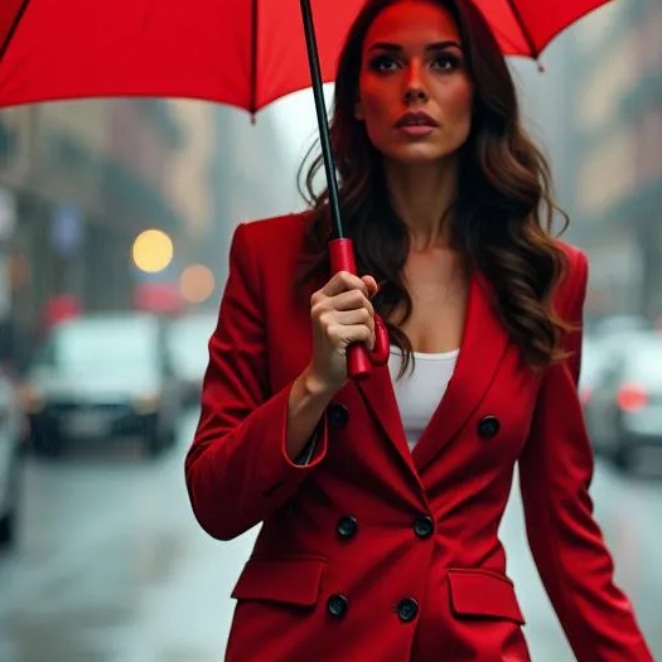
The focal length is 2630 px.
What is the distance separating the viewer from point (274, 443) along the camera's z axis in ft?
11.2

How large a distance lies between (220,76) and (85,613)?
867cm

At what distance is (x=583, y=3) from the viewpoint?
487 centimetres

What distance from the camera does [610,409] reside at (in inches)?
1120

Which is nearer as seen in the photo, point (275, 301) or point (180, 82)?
point (275, 301)

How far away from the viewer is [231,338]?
12.0 feet

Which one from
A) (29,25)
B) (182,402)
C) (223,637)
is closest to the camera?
(29,25)

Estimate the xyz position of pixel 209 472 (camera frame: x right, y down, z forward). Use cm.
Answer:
(-16, 19, 351)

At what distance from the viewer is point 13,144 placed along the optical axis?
59473 millimetres

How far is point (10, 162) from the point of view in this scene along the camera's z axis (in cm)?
5845

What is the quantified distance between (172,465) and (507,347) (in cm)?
2532

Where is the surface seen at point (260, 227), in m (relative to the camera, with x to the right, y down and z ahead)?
(-0.10, -0.15, 3.70)

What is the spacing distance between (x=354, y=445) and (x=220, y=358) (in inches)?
10.6

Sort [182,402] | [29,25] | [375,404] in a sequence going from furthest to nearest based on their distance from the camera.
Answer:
[182,402]
[29,25]
[375,404]

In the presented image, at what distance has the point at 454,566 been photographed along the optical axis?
353 centimetres

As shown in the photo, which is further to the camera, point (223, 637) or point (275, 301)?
point (223, 637)

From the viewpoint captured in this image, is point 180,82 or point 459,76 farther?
point 180,82

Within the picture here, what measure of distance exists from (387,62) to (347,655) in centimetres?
87

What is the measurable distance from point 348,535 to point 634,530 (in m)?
16.2

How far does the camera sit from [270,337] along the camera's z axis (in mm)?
3643

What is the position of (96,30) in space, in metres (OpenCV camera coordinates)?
(-0.43, -0.54, 4.78)

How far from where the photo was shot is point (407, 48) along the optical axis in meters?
3.75

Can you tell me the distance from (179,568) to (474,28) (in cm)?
1233
